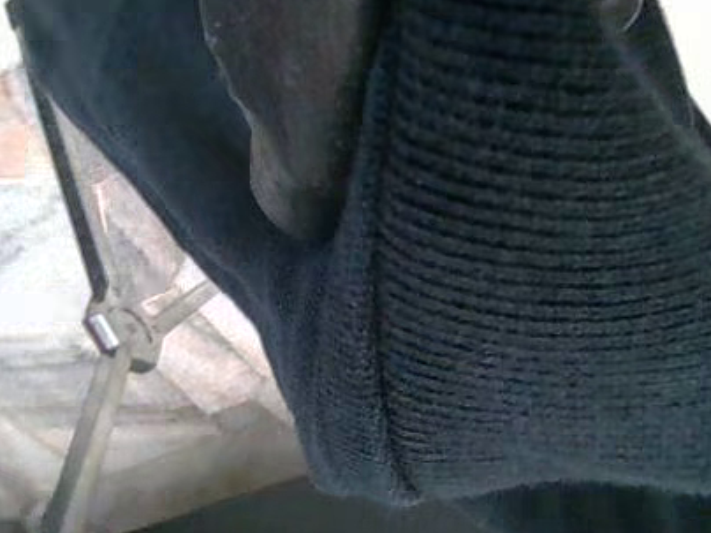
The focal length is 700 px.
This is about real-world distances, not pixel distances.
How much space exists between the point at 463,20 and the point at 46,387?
1.176 m

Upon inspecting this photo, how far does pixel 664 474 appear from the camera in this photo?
0.216 ft

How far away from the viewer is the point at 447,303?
61mm

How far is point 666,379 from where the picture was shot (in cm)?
6.1

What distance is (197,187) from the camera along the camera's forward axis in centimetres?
11.4

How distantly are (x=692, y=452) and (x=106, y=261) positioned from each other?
2.217ft

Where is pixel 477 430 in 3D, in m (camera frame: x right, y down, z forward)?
(0.012, 0.016, 0.066)

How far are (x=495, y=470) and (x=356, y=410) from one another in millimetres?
15

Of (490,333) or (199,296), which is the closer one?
(490,333)

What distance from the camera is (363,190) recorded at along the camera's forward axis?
0.061 metres

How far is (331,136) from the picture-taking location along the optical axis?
0.065 metres

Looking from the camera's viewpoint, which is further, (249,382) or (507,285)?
(249,382)

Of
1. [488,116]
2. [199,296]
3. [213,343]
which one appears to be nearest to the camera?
[488,116]

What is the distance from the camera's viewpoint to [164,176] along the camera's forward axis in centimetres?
12.1

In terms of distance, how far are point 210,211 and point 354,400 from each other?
0.171ft

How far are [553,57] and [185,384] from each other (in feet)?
3.732

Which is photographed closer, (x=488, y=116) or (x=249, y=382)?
(x=488, y=116)

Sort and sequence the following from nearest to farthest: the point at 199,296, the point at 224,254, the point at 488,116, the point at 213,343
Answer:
the point at 488,116, the point at 224,254, the point at 199,296, the point at 213,343

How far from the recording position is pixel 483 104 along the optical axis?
55 millimetres

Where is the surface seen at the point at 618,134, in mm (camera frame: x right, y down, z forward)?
(21, -10, 55)

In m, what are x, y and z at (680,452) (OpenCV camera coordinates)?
(0.030, 0.017, 0.064)

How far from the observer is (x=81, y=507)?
0.539 m
